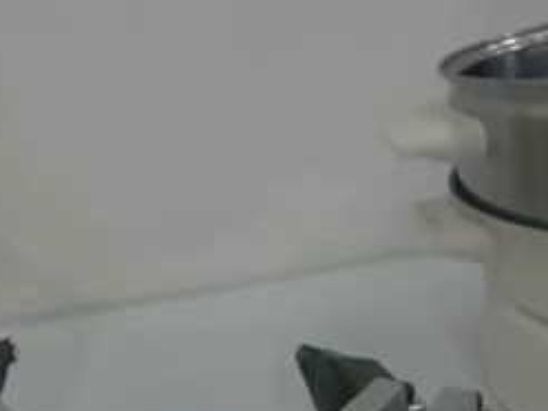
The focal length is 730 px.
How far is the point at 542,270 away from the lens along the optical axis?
0.41 metres

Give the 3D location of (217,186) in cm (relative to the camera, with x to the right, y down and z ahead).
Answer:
(-5.8, -1.9, 72.6)

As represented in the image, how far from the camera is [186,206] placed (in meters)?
0.73

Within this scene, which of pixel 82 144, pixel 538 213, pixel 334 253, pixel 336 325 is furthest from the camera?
pixel 334 253

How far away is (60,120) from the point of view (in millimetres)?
695

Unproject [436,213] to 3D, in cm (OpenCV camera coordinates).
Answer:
(9.6, 0.4, 47.5)

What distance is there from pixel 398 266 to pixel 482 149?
32.2 cm

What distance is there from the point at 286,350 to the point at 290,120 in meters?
0.23

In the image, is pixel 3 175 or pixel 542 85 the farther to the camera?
pixel 3 175

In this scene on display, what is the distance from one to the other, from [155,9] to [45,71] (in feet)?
0.41

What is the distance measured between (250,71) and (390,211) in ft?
0.63

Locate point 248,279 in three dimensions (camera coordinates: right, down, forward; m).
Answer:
(-0.029, 0.075, 0.751)

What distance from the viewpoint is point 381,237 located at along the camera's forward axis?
2.473 feet

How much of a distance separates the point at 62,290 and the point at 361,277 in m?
0.30

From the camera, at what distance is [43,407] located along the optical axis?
0.58 metres

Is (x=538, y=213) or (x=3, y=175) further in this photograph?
(x=3, y=175)

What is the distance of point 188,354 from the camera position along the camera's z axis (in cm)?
62.5

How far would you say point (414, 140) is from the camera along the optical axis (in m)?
0.43

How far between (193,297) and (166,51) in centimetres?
24.5

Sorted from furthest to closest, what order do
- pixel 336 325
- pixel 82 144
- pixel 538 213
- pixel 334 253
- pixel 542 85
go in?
pixel 334 253 → pixel 82 144 → pixel 336 325 → pixel 538 213 → pixel 542 85

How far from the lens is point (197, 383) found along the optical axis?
0.58 m

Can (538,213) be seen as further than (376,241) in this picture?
No

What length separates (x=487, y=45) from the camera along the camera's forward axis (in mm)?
530
